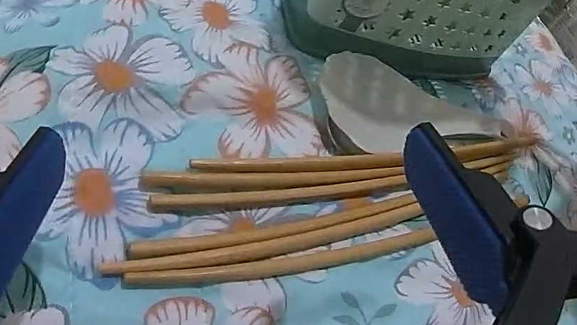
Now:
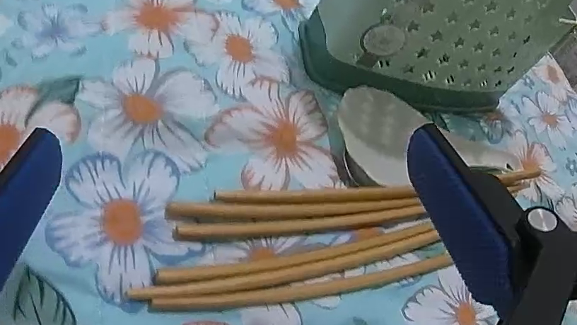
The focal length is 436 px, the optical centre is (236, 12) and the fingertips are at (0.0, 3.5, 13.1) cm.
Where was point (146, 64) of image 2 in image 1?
[118, 31]
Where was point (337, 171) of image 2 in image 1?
[320, 138]
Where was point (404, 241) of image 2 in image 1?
[393, 212]
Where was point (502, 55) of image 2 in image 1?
[491, 17]
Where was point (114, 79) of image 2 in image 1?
[86, 48]
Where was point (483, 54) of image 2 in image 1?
[471, 15]
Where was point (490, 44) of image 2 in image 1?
[477, 4]
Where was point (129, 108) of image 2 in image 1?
[101, 75]
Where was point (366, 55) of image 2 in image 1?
[348, 18]
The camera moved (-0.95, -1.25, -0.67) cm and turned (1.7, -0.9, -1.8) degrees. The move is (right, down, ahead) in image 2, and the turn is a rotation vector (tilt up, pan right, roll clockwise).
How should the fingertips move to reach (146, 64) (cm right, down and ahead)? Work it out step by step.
Match in image 1: (118, 31)
Lens distortion: small
Without the rotation = (118, 31) rotated by (-1.7, 0.9, 1.8) degrees = (124, 40)
Parallax in y = 40 - 64 = -24 px
Pixels from centre = 40 - 12 = 28 px
Depth = (focal length * move down - pixels from centre * move ahead) / parallax = (436 * (-1.25) - 28 * (-0.67)) / (-24) = (-545 - (-18.76)) / (-24) = -526.24 / (-24) = 21.9 cm
Right of the camera = (x - centre x) * depth / focal length = (146 - 236) * 21.9 / 436 = -4.5 cm
Down from the camera = (y - centre y) * depth / focal length = (64 - 12) * 21.9 / 436 = 2.6 cm
From the fingertips = (right, down, depth) - fingertips = (-4.5, 2.6, 21.9) - (0.0, 3.5, 13.1) = (-4.5, -0.9, 8.8) cm
Would closing now pinch that exact spot? no
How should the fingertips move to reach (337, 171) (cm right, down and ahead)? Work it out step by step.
Match in image 1: (320, 138)
Lens distortion: too large to triangulate
Estimated depth ~ 21.7 cm
Right of the camera ~ 5.4 cm
Down from the camera ~ 8.5 cm
From the fingertips = (right, down, depth) - fingertips = (5.4, 8.5, 21.7) - (0.0, 3.5, 13.1) = (5.4, 5.0, 8.6) cm
Would closing now pinch that exact spot? no
